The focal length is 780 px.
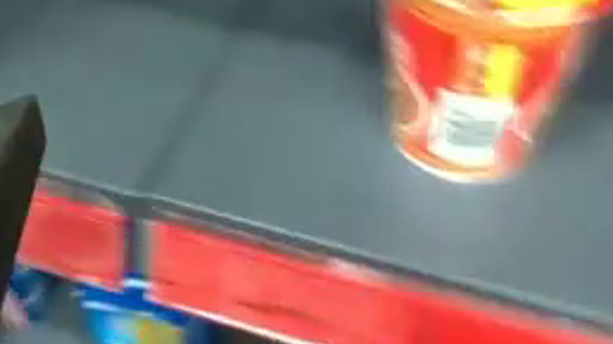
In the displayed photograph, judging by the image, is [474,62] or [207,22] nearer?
[474,62]

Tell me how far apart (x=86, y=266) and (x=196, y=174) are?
68mm

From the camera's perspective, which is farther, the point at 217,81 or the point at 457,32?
the point at 217,81

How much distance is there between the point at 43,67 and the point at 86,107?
4.1 cm

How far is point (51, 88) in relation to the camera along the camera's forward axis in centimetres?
39.1

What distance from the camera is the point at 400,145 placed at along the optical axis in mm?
361

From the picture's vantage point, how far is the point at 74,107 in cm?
38.2

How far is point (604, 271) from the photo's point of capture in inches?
12.55

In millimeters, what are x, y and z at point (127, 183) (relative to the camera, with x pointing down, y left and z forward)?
(5, 81, 350)

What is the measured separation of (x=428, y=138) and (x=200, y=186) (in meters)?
0.103

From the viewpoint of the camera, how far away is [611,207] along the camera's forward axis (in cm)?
34.0

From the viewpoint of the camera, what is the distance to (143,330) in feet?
2.137

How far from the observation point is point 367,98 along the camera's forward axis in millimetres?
383

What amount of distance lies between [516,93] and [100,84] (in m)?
0.207

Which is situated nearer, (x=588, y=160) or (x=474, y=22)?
(x=474, y=22)

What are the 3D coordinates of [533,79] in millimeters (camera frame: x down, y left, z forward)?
(-36, -87, 298)

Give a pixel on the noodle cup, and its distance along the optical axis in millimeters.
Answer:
(502, 20), 270 millimeters

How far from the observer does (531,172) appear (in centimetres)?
35.3
